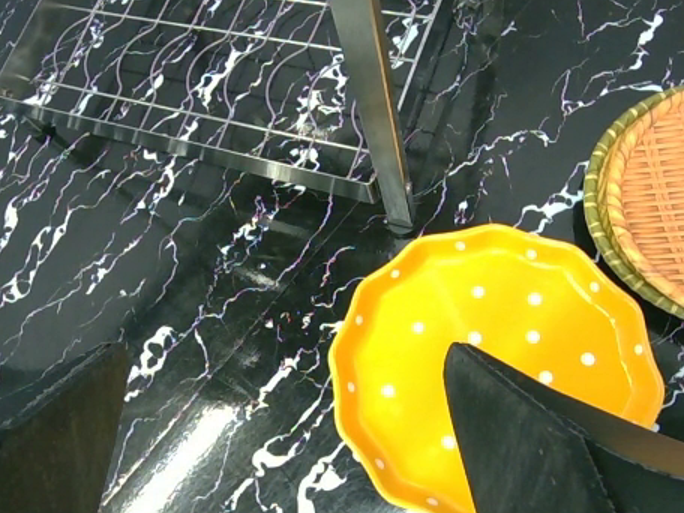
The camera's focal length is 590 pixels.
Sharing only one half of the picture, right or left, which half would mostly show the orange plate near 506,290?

Right.

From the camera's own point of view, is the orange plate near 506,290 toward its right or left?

Right.

